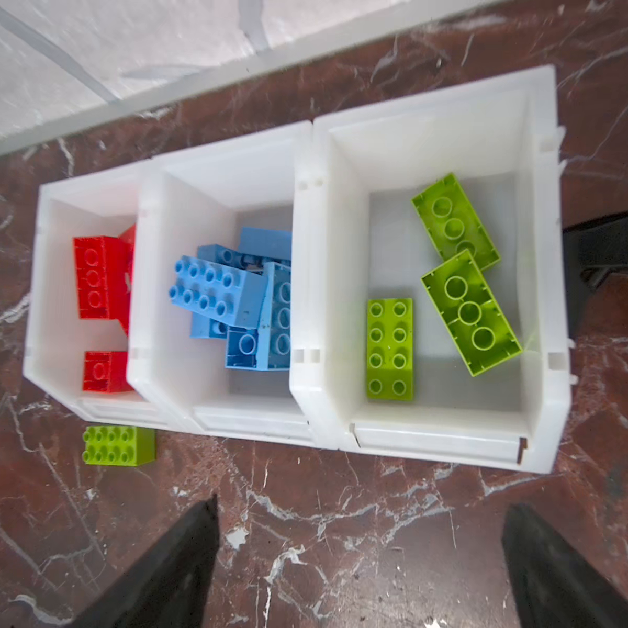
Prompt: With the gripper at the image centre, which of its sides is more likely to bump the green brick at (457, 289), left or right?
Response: Right

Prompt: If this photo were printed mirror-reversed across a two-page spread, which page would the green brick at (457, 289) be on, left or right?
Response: Left

